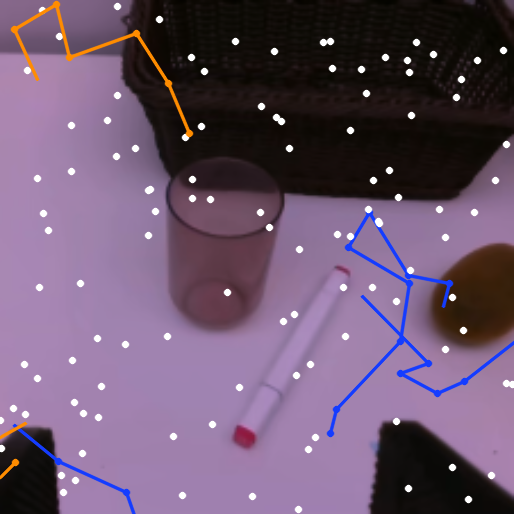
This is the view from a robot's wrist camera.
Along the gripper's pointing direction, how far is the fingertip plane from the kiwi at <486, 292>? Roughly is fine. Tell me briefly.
Roughly 31 cm ahead of the tips.
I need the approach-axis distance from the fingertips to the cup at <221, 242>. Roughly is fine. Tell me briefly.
Estimated 27 cm.
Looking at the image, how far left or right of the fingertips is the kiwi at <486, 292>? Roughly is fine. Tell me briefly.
Roughly 19 cm to the right.
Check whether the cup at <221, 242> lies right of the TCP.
Yes
